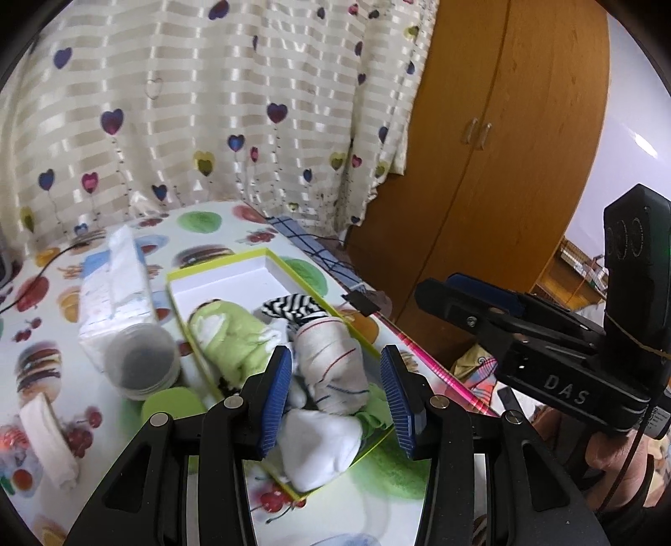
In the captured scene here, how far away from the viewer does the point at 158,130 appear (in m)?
0.406

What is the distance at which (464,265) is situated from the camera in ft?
2.778

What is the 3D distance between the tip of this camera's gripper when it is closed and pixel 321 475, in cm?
9.0

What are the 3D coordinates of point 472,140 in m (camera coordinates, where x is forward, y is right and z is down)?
(0.674, 0.460, -0.485)

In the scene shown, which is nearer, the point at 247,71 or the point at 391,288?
the point at 247,71

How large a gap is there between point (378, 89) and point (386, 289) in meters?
0.824

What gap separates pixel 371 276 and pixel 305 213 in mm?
441

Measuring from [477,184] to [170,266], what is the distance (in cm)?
87.7

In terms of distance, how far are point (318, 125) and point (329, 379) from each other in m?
0.788

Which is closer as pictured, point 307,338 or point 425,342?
point 307,338

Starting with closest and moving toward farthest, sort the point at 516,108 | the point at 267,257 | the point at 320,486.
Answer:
1. the point at 320,486
2. the point at 267,257
3. the point at 516,108

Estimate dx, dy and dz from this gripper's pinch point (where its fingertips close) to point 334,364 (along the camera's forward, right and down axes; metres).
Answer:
(0.052, 0.000, 0.023)

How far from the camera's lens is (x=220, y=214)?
0.470 metres

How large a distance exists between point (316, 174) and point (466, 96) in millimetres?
612

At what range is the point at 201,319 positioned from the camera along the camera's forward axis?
22.3cm

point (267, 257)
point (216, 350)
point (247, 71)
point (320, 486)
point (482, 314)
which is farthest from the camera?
point (247, 71)

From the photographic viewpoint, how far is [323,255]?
774mm

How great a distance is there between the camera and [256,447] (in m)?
0.063

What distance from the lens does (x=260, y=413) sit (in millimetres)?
74

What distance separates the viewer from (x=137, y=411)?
165mm

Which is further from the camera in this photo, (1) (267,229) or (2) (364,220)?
(2) (364,220)

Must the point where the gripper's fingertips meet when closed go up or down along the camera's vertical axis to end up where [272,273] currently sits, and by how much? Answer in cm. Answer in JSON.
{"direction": "up", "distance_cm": 5.2}

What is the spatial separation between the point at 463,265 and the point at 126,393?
960 millimetres

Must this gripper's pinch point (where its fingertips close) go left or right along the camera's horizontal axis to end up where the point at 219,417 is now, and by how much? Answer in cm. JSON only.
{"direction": "left", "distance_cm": 3.6}

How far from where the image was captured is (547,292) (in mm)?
904

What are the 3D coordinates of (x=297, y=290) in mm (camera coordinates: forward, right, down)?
(330, -47, 6)

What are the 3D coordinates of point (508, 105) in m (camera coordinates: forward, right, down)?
(0.530, 0.551, -0.572)
